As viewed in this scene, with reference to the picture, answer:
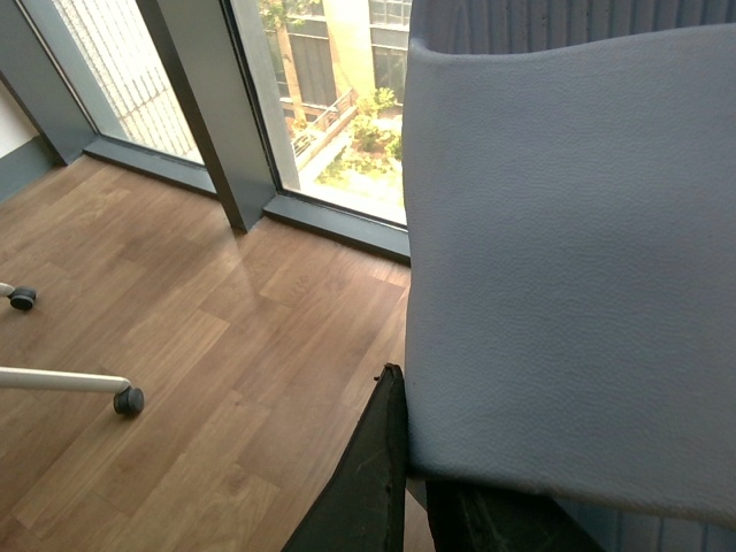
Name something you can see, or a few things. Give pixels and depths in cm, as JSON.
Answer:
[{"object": "light-blue slipper", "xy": [565, 266], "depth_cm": 6.6}]

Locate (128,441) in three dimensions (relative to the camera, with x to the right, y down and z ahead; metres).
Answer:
(-0.459, 0.305, 0.874)

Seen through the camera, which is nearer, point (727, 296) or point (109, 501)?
point (727, 296)

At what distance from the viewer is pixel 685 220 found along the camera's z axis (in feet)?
0.207

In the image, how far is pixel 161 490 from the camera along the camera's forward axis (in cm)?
80.2

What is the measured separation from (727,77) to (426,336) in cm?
5.9

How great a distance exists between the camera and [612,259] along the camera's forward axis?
6.5 centimetres

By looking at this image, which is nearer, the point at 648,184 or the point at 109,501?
the point at 648,184

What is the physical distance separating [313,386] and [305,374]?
36 mm

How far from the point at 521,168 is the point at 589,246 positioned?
0.016m

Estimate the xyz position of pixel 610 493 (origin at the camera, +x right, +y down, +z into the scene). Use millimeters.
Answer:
(32, 28, 60)

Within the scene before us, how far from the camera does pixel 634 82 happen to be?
0.070 metres

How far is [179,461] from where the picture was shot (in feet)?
2.730

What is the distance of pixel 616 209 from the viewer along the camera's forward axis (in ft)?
0.215

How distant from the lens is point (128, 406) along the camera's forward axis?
2.939ft

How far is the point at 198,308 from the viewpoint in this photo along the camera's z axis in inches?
42.46

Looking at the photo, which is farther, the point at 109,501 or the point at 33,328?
the point at 33,328

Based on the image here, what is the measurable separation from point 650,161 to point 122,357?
112.8cm
